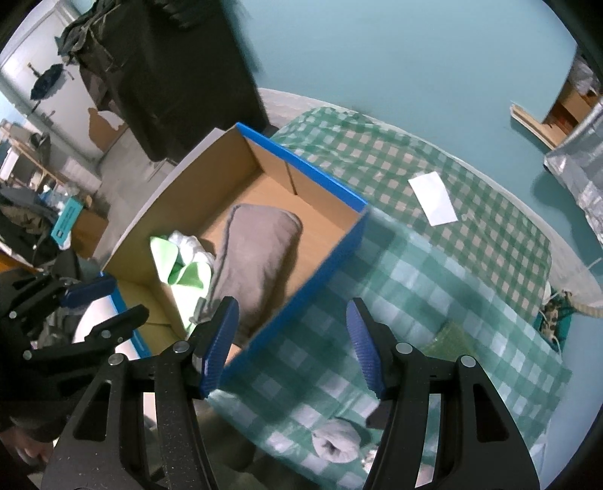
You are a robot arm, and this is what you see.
**Are the camera and point x=123, y=129 separated by more than 4000 mm?**
no

**Are the camera and point x=265, y=423 separated by more than 150 mm?**
yes

**Are the camera and point x=94, y=240 separated by more than 640 mm?**
yes

**Are the camera and point x=159, y=298 separated by more than 790 mm?**
no

**Are the camera and point x=156, y=323 separated by more than 160 mm?**
yes

**Are the camera and point x=327, y=108 separated by more than 1500 mm?**
no

**Checking: how far is point x=326, y=196 from my camera right now in mm? Digits only.**
280

